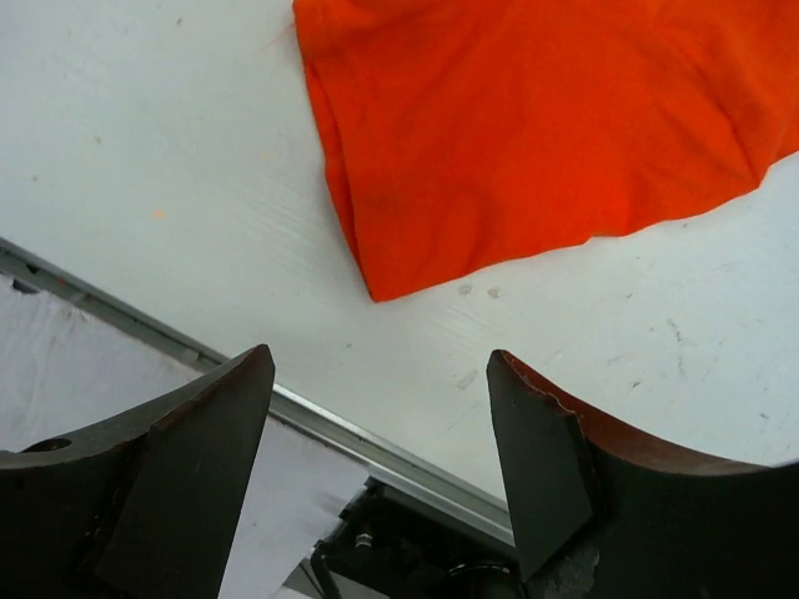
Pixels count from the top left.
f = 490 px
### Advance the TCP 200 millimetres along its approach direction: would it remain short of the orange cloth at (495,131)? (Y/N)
N

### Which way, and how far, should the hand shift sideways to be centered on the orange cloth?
49 millimetres to the right

